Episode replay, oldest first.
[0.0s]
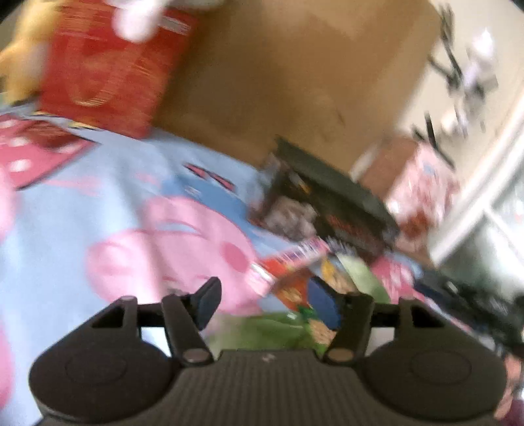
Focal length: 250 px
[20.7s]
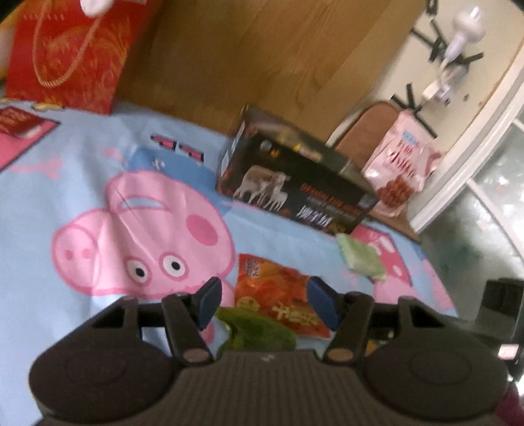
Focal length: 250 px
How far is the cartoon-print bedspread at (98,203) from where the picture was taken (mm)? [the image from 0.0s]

179 millimeters

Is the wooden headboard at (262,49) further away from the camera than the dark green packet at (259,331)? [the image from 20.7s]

yes

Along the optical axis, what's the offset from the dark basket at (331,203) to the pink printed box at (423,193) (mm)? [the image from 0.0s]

173 millimeters

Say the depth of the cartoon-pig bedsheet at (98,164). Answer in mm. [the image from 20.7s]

188 millimeters

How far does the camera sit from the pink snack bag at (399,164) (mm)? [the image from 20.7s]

443 millimeters

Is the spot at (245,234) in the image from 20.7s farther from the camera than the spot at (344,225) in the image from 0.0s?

no

